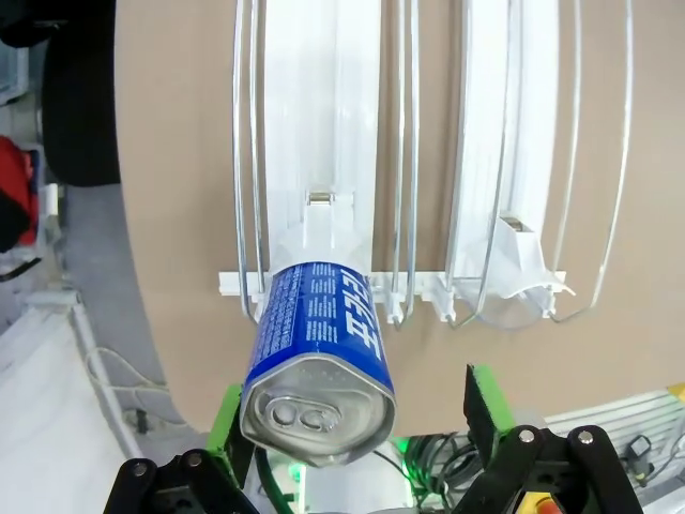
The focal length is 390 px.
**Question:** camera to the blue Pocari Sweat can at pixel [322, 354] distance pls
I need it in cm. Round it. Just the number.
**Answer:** 11

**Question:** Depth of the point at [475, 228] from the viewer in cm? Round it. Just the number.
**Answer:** 24

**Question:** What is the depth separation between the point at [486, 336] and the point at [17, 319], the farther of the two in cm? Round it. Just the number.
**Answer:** 96

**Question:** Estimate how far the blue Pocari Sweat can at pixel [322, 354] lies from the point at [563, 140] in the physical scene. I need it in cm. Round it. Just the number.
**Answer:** 22

